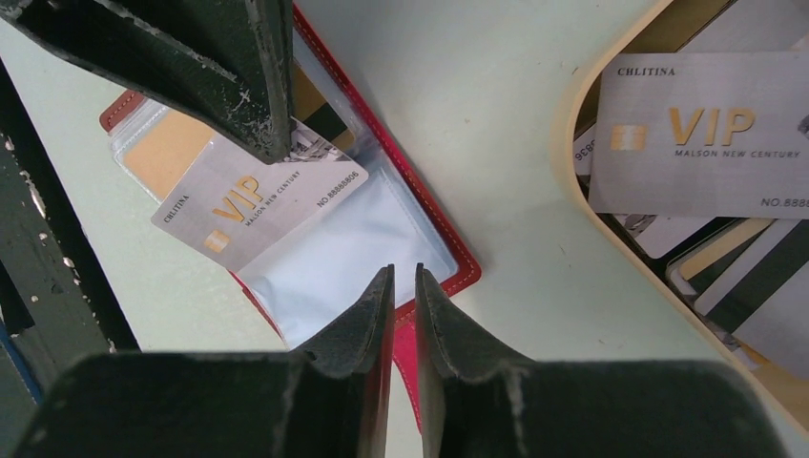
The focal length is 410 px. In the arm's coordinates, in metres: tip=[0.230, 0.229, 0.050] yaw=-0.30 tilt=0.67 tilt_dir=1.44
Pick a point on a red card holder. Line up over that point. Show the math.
Red card holder: pixel (467, 276)
Going straight down, the gripper lands at: (414, 249)
Error right in the picture: about 0.025 m
Error up in the picture: about -0.012 m
Picture right, in the arm's axes = (cos(yaw), sin(yaw)) = (cos(-0.30), sin(-0.30)) = (0.955, -0.296)
Picture up, in the arm's axes = (-sin(yaw), cos(yaw)) = (0.296, 0.955)
Move = error right * picture right + error up * picture up = 0.025 * (0.955, -0.296) + (-0.012) * (0.296, 0.955) = (0.020, -0.019) m
New position = tip + move = (0.230, 0.229) + (0.020, -0.019) = (0.250, 0.210) m
Length of the move = sqrt(0.020^2 + (-0.019)^2) = 0.028 m
Already lined up (within 0.02 m)? 0.028 >= 0.02, so no
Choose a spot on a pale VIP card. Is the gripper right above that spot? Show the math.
Pale VIP card: pixel (700, 155)
Going straight down, the gripper lands at: (414, 249)
Error right in the picture: about 0.101 m
Error up in the picture: about 0.044 m
Picture right, in the arm's axes = (cos(yaw), sin(yaw)) = (cos(-0.30), sin(-0.30)) = (0.955, -0.296)
Picture up, in the arm's axes = (-sin(yaw), cos(yaw)) = (0.296, 0.955)
Move = error right * picture right + error up * picture up = 0.101 * (0.955, -0.296) + 0.044 * (0.296, 0.955) = (0.109, 0.012) m
New position = tip + move = (0.230, 0.229) + (0.109, 0.012) = (0.339, 0.241) m
Length of the move = sqrt(0.109^2 + 0.012^2) = 0.110 m
Lined up (within 0.02 m)? 0.110 >= 0.02, so no
